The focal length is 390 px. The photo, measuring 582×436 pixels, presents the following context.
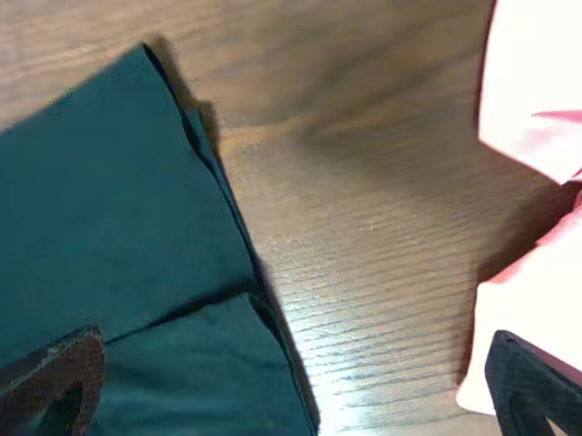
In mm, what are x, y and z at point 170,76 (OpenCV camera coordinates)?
(-71, -83, 231)

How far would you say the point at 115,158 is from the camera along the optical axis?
23.3 centimetres

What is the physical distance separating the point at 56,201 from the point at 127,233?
5.0cm

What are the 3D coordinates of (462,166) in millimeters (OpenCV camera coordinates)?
(92, -28, 209)

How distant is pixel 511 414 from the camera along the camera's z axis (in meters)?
0.08

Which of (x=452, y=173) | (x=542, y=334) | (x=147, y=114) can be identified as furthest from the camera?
(x=147, y=114)

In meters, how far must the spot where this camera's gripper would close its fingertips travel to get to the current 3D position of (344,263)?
0.12

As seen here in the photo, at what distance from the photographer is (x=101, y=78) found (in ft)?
0.77

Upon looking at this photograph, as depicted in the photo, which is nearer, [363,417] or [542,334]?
[542,334]

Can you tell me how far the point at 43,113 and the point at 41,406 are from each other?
0.22 meters

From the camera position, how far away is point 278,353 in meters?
0.22

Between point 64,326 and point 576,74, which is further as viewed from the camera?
point 64,326

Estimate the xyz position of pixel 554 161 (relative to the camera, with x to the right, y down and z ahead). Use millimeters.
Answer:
(127, -27, 186)

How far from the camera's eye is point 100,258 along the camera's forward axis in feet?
0.76

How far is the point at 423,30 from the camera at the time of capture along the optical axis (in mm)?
213

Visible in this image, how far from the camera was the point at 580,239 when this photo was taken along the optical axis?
180 mm

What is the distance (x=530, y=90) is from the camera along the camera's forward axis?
201mm

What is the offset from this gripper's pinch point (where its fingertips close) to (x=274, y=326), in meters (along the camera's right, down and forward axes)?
(-0.010, 0.026, 0.125)

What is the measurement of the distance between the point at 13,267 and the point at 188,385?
0.425 feet

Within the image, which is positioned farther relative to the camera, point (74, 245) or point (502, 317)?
point (74, 245)

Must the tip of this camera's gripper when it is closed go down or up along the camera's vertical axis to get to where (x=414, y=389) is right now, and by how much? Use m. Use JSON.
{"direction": "down", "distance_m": 0.058}

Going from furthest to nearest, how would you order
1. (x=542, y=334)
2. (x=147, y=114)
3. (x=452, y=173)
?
(x=147, y=114) > (x=452, y=173) > (x=542, y=334)

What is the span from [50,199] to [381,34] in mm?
216

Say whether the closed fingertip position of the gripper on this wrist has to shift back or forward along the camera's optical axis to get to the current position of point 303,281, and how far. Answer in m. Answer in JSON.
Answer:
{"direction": "forward", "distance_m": 0.123}

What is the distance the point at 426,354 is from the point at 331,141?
126 millimetres

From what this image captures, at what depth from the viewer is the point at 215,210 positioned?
0.23 m

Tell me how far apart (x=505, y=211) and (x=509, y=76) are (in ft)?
0.23
